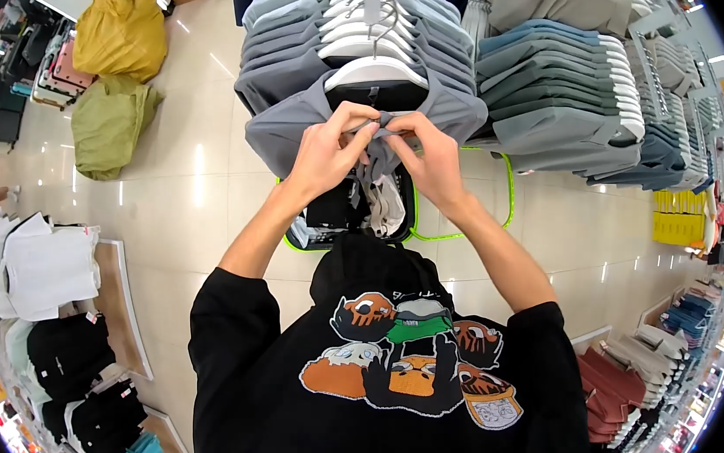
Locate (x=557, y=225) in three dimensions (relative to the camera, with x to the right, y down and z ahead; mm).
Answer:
(1504, 5, 1655)

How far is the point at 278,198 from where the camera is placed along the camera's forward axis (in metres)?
0.339

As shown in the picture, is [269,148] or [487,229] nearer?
[487,229]

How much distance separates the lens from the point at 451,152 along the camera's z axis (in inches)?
12.24

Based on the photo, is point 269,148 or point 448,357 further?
point 269,148

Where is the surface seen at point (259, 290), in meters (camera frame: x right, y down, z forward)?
(-0.164, 0.104, 0.402)

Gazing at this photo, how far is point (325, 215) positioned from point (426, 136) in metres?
0.846

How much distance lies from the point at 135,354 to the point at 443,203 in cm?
251.3

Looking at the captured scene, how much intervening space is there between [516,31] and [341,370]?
76.7cm

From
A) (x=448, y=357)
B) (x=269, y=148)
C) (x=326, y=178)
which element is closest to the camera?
(x=448, y=357)

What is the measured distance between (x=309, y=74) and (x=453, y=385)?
429 millimetres

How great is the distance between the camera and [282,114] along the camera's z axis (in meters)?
0.362

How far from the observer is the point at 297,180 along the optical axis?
329 millimetres

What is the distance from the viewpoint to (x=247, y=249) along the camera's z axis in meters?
0.334

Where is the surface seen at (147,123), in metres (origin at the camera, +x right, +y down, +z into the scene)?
(-1.372, -0.660, 1.219)

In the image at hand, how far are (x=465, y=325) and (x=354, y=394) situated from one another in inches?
9.38

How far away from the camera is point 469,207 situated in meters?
0.341

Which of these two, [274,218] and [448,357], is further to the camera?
[274,218]

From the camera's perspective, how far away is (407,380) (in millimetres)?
241

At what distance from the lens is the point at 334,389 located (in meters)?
0.242

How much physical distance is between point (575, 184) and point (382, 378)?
2100 mm

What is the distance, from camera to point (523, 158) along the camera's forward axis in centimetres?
95.2

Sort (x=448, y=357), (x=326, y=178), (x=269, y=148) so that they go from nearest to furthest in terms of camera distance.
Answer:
1. (x=448, y=357)
2. (x=326, y=178)
3. (x=269, y=148)
